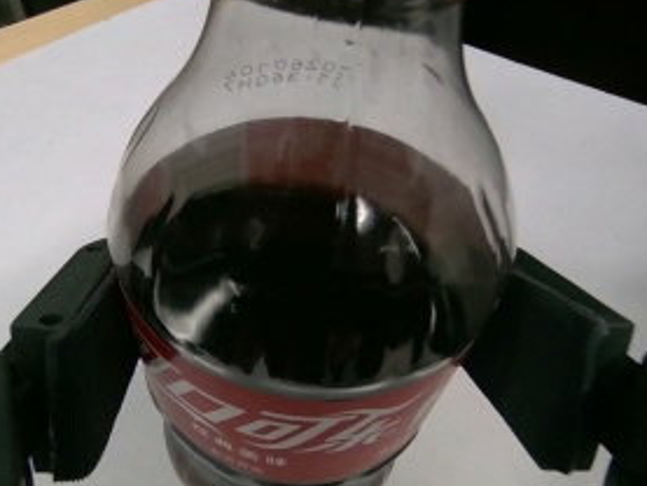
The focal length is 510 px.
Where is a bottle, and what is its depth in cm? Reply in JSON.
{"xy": [311, 227], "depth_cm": 7.0}
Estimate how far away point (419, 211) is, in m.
0.072
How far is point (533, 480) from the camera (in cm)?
20.1
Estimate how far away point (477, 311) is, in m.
0.080
